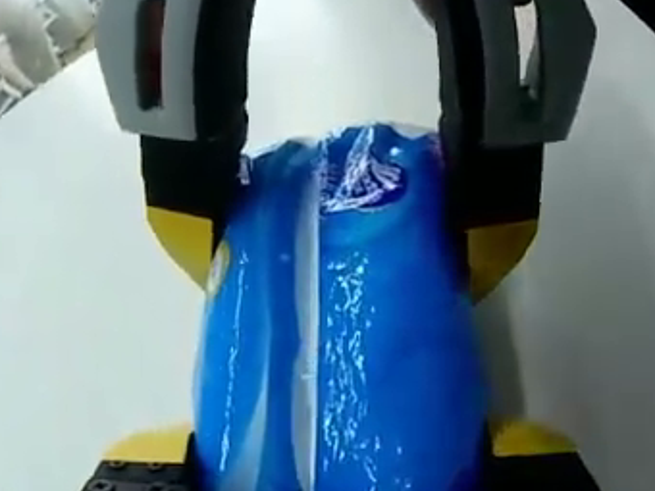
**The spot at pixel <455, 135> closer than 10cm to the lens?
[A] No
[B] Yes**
B

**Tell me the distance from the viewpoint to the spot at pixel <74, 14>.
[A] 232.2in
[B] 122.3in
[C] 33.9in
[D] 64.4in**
B

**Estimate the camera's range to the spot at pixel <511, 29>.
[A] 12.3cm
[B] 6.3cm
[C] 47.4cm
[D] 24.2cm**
B

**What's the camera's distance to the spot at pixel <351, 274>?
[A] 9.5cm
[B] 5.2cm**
A

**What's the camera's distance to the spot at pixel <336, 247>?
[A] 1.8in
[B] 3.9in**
B

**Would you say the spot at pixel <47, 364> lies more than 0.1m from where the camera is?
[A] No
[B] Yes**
B

